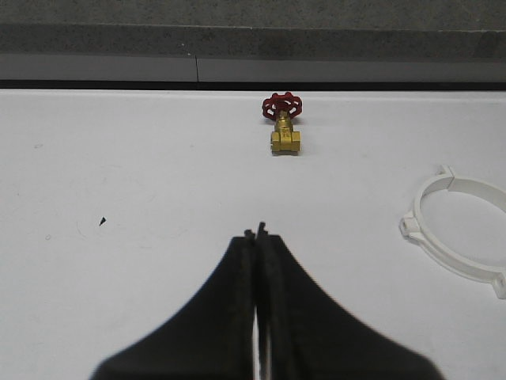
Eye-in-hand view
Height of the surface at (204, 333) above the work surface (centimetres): 26.0
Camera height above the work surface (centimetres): 32.9
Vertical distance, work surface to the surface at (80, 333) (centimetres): 0.0
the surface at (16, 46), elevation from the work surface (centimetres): 6.5
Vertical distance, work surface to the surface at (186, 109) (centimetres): 0.0
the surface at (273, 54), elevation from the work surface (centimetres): 6.0
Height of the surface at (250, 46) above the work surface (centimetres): 7.1
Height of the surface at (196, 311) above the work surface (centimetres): 25.4
